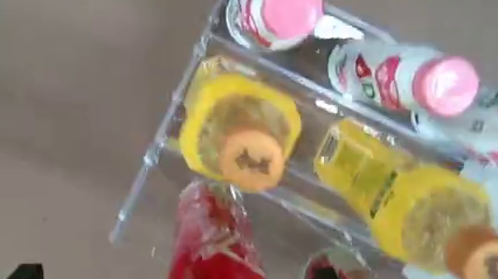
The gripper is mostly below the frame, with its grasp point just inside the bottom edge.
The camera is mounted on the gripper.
Operator: What is the forward (approach-axis) distance from the jaw tips to the yellow bottle near (427, 215), in cm? Leave out the unit.
Robot: 9.6
Operator: side-to-side offset of the yellow bottle near (427, 215) from fingertips
In cm, please. Leave out the unit. Positive means right.
Robot: 13.1
